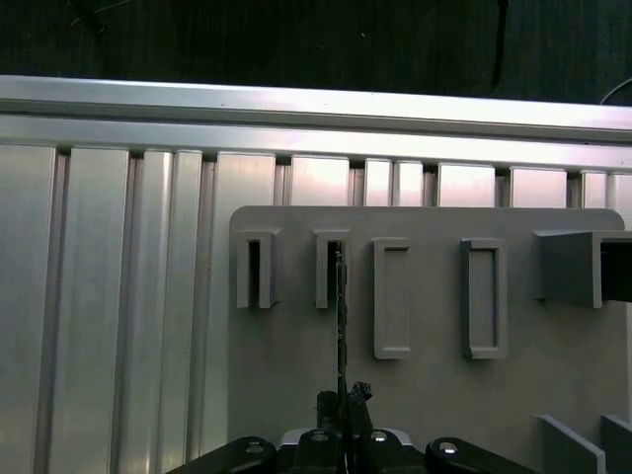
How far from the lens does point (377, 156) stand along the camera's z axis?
0.211 metres

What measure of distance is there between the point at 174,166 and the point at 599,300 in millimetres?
212

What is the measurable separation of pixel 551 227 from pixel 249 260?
0.517 ft

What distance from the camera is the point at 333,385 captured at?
7.86 inches

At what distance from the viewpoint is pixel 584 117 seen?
0.212m

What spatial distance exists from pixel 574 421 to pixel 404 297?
0.112 meters

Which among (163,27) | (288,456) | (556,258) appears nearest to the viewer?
(288,456)

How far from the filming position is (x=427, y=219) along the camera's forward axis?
7.99 inches

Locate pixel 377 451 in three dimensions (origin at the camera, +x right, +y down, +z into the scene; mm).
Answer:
(17, 56, 103)

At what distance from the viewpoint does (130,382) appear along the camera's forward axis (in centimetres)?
20.5

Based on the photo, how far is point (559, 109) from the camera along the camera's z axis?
212mm

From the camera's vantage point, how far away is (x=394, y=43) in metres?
1.041

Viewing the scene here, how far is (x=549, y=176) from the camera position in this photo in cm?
21.1

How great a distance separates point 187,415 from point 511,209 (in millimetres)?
202

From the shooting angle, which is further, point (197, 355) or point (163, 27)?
point (163, 27)

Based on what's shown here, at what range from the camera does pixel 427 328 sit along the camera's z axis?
0.201m

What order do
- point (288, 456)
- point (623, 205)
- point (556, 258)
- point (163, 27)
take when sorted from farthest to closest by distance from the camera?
point (163, 27)
point (623, 205)
point (556, 258)
point (288, 456)

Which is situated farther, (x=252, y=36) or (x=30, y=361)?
(x=252, y=36)

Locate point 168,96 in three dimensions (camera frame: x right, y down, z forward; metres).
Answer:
(-0.078, -0.078, 0.209)

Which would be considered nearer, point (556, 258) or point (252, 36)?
point (556, 258)

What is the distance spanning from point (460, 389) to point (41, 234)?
9.24 inches

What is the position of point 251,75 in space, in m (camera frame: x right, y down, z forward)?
(-0.167, -0.439, 1.027)

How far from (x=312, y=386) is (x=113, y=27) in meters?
1.181
